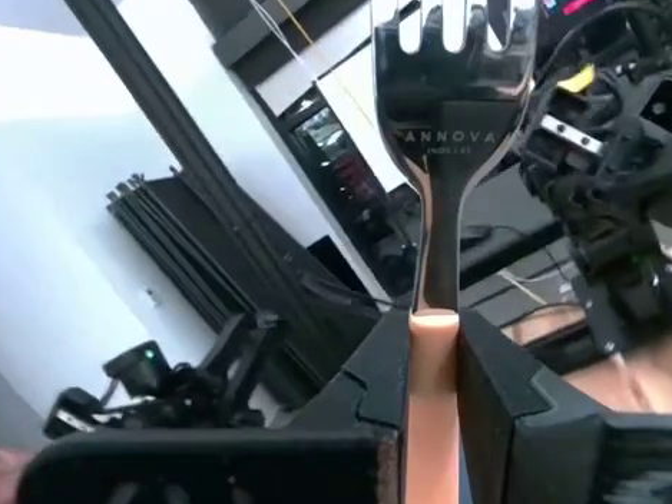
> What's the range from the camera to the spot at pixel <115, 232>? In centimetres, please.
276.9 cm
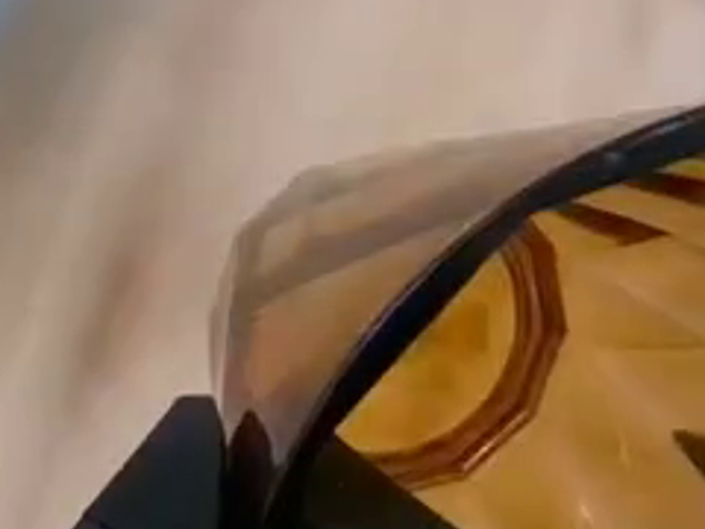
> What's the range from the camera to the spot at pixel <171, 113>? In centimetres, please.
25.2 cm
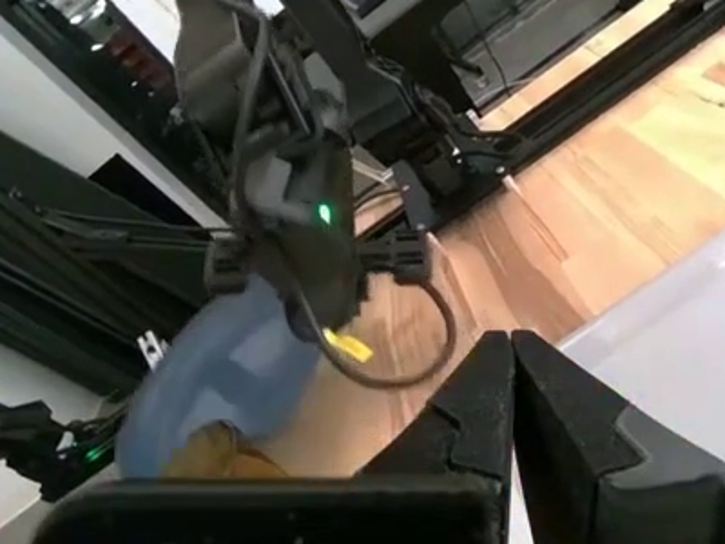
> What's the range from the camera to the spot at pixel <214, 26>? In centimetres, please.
39.6 cm
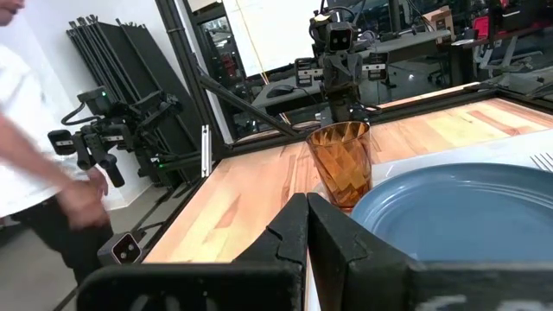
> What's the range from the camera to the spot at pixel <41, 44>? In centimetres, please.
225.1 cm
